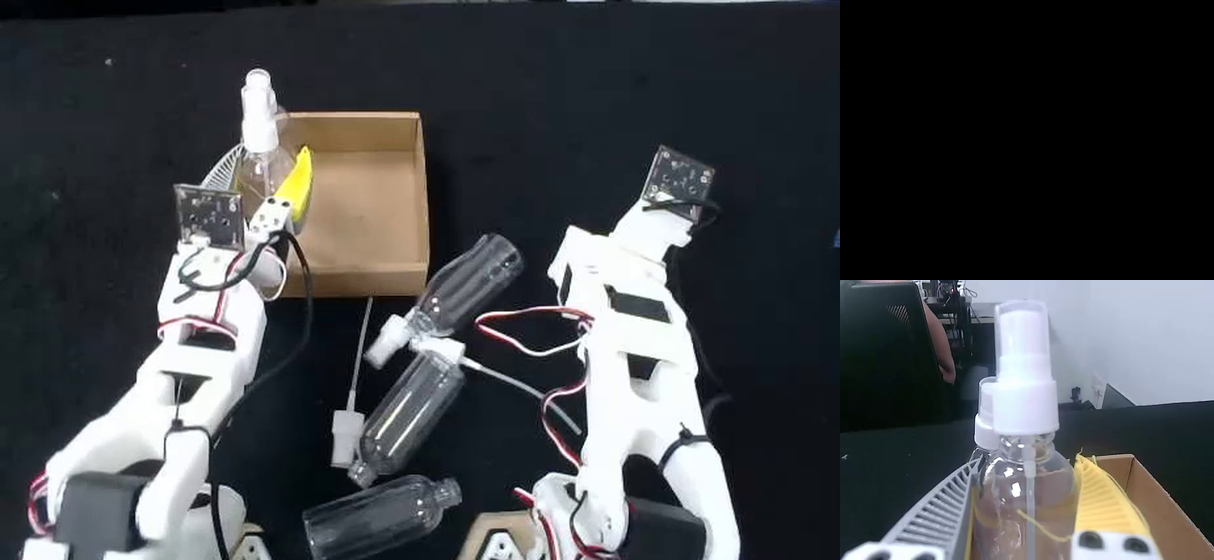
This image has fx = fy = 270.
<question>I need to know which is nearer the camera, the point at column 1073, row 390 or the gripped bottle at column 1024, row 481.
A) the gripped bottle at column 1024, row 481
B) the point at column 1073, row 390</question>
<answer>A)</answer>
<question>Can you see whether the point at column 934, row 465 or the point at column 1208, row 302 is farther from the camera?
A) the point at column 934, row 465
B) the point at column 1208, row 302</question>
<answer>B)</answer>
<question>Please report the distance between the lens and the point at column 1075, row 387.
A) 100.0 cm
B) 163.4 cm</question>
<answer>B)</answer>
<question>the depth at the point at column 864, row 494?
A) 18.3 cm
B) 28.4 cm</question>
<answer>B)</answer>
